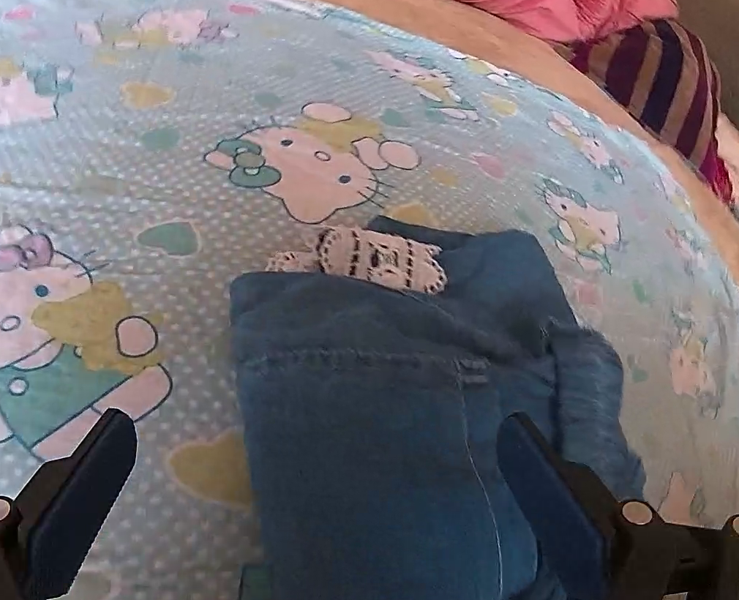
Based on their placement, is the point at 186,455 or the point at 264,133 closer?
the point at 186,455

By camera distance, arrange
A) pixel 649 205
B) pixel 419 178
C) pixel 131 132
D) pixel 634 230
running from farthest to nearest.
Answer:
pixel 649 205 → pixel 634 230 → pixel 419 178 → pixel 131 132

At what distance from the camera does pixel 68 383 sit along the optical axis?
0.448 ft

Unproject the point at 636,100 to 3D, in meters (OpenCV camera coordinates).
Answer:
(0.580, -0.412, 0.766)

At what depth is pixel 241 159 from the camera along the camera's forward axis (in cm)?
23.7

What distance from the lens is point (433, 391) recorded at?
0.496 feet

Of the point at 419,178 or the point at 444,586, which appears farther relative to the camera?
the point at 419,178

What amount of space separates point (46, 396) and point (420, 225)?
213 millimetres

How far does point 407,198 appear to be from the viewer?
10.73 inches

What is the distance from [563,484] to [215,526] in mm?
113

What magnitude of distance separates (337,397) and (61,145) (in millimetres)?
200

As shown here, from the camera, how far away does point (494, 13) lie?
2.421ft

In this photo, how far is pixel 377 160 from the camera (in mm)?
282

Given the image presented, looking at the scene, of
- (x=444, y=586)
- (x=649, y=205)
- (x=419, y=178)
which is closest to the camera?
(x=444, y=586)

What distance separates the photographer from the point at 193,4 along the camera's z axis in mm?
327

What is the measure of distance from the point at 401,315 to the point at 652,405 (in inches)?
8.78

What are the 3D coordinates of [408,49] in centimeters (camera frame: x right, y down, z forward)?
(4.8, -26.2, 42.2)

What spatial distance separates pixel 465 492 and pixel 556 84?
68.1 centimetres

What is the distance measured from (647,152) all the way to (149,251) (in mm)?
742

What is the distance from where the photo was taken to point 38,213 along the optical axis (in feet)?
0.55

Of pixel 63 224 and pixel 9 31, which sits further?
pixel 9 31

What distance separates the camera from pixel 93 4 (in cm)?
27.7

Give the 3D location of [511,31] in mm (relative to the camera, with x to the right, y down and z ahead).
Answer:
(291, -512, 731)
